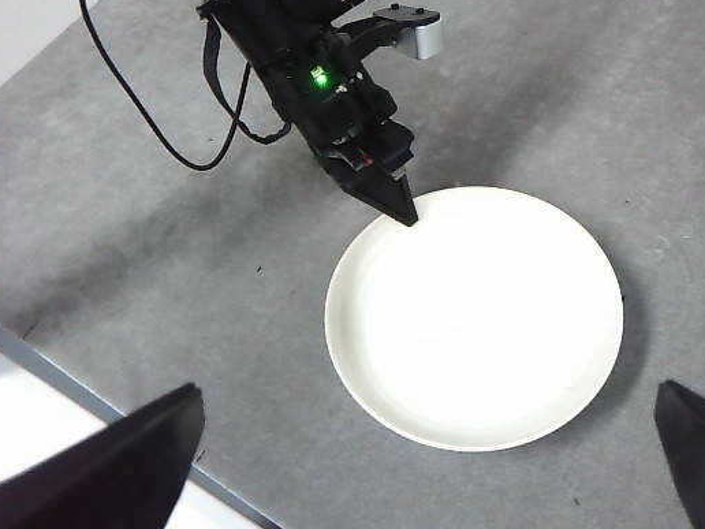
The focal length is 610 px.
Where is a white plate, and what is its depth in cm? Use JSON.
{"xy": [474, 320], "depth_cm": 45.9}
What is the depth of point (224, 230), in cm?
55.8
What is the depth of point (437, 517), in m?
0.400
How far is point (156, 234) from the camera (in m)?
0.572
